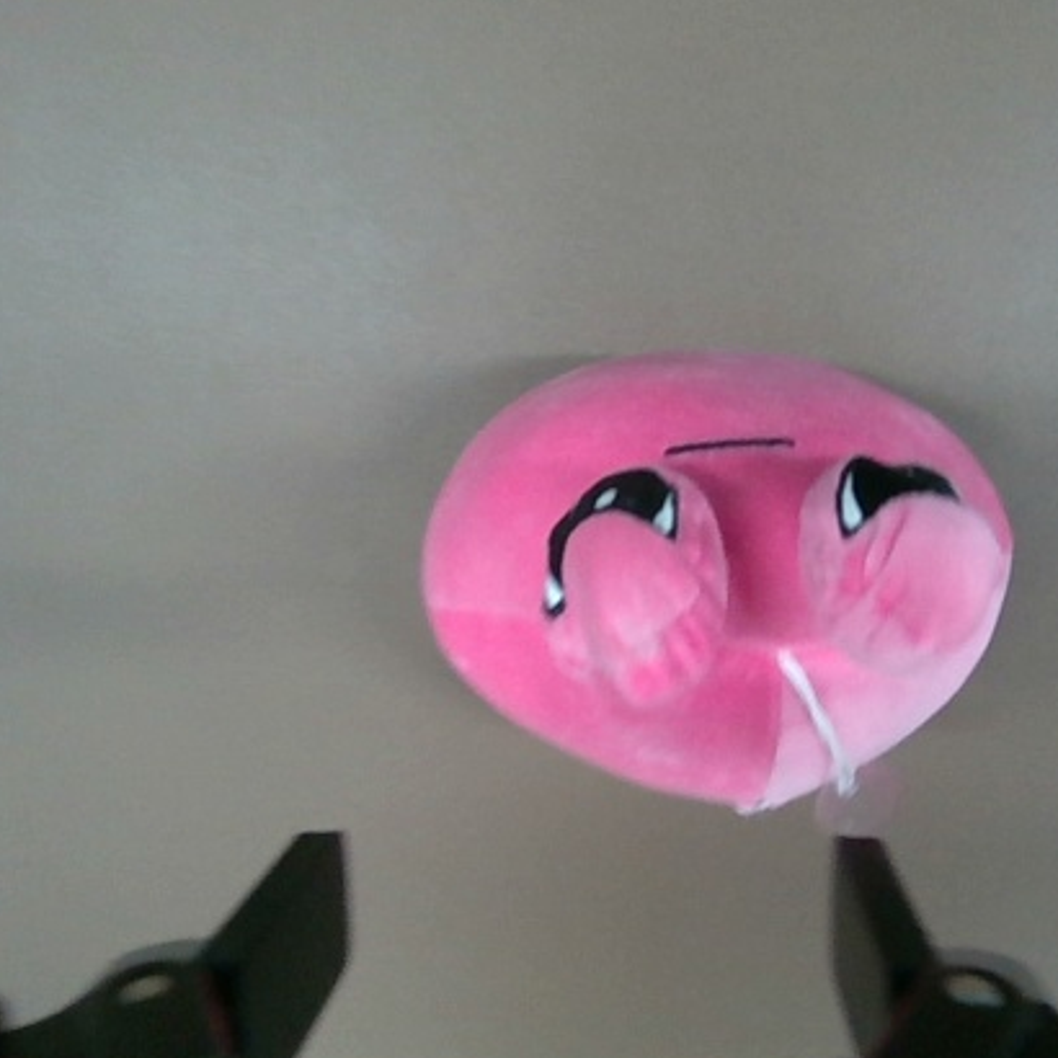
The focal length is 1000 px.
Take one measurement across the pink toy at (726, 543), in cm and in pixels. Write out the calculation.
True size ≈ 13.9 cm
Endpoints: (612, 772), (816, 364)
Size in pixels = √((816 - 612)² + (772 - 364)²) = 456 px
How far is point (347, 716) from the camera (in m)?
0.411
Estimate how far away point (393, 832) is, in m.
0.422
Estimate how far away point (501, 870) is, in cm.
42.7
